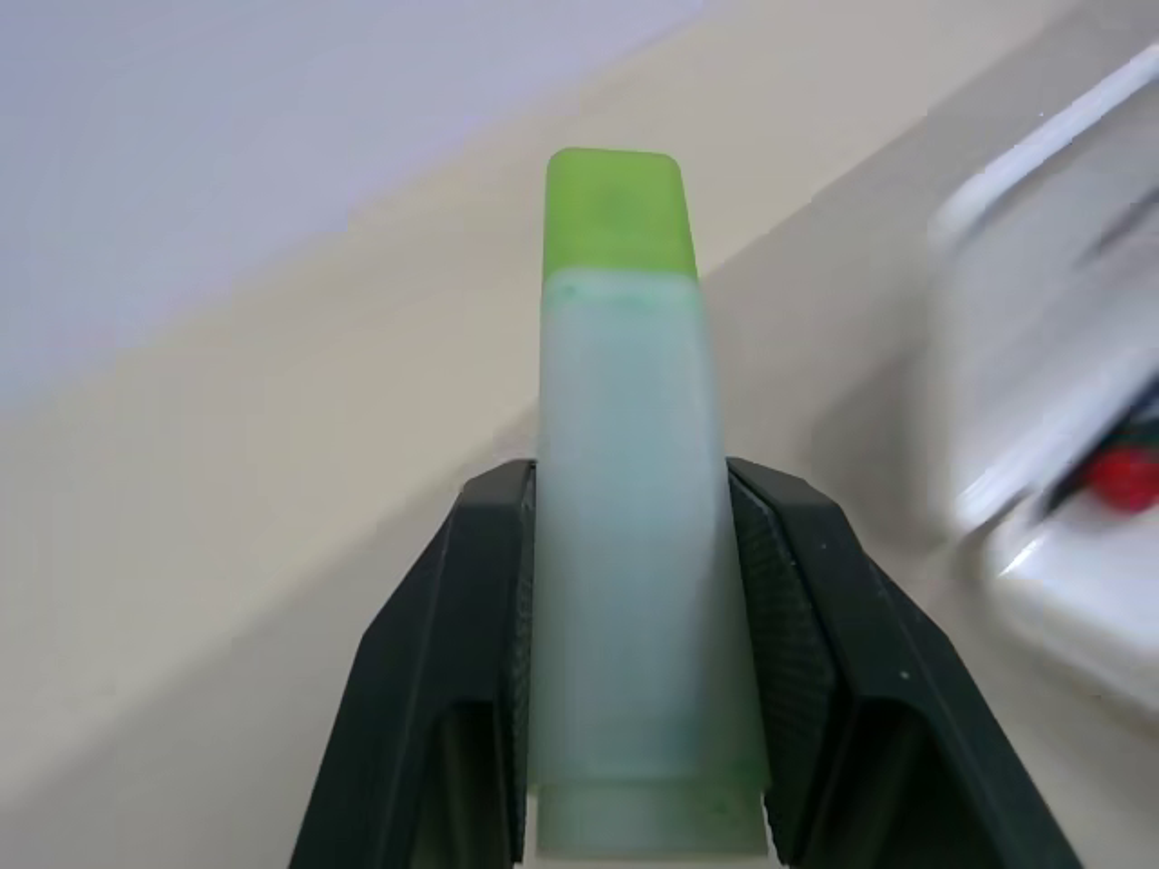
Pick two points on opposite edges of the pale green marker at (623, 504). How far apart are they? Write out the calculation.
Actual span ≈ 2.4 cm
Edges: (536, 504), (728, 504)
Span in the image = 728 - 536 = 192 px
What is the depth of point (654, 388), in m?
0.098
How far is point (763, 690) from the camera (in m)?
0.075
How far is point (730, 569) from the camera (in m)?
0.083
